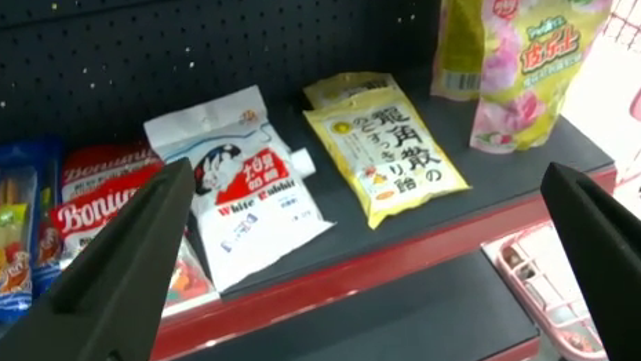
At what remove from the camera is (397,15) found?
63.6cm

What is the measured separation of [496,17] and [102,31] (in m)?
0.428

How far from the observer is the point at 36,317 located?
0.077 meters

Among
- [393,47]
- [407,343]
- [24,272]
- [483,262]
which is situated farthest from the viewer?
[483,262]

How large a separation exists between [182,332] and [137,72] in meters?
0.317

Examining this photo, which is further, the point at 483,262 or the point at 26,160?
the point at 483,262

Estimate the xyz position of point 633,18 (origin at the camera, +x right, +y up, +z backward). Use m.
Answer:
(0.384, 0.199, -0.548)

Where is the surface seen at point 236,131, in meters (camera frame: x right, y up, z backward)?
(-0.099, 0.056, -0.536)

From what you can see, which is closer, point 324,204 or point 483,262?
point 324,204

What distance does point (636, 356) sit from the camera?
83mm

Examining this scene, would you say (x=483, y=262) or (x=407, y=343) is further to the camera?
(x=483, y=262)

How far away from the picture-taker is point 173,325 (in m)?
0.427

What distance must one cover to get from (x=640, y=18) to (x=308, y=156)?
43.6 cm

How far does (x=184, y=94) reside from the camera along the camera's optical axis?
602 millimetres

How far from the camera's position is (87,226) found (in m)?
0.453

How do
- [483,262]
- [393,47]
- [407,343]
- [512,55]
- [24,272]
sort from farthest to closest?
[483,262] > [407,343] > [393,47] > [512,55] > [24,272]

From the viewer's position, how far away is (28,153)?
1.777 ft

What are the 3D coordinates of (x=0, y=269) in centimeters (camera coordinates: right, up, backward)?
(-30.3, -8.5, -43.4)

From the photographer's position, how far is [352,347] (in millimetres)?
787

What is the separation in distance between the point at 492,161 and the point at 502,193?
0.173ft

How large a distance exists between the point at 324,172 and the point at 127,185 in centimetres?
21.7

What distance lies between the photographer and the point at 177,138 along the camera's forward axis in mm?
524

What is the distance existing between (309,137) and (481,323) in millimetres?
500
